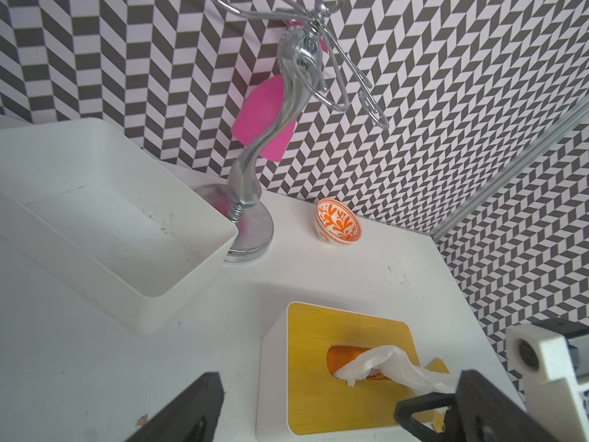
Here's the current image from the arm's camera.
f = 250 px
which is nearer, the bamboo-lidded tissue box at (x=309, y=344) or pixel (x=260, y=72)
the bamboo-lidded tissue box at (x=309, y=344)
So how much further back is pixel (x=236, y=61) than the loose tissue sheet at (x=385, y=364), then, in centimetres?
16.1 cm
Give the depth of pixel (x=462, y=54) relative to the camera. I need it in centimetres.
44.8 cm
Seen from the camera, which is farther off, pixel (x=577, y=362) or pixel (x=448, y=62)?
pixel (x=448, y=62)
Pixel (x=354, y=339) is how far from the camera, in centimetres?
31.3 cm
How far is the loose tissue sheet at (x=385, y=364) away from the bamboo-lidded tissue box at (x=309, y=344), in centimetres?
8.8 cm
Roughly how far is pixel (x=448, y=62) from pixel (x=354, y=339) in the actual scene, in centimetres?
50.4 cm
